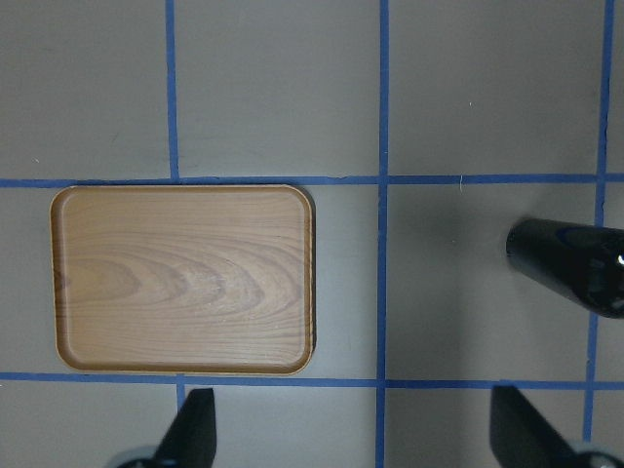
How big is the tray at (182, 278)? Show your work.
True span ≈ 31.1 cm
Opposite edges: (55, 279), (312, 279)
Span in the image = 312 - 55 = 257 px
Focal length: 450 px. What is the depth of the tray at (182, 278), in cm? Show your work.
Distance = focal length · true span / span in the image = 450 · 31.1 / 257 = 54.5 cm
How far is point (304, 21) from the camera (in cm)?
50.5
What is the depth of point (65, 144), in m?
0.531
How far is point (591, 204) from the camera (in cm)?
50.5
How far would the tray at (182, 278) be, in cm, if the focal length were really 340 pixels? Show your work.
Distance = focal length · true span / span in the image = 340 · 31.1 / 257 = 41.1 cm
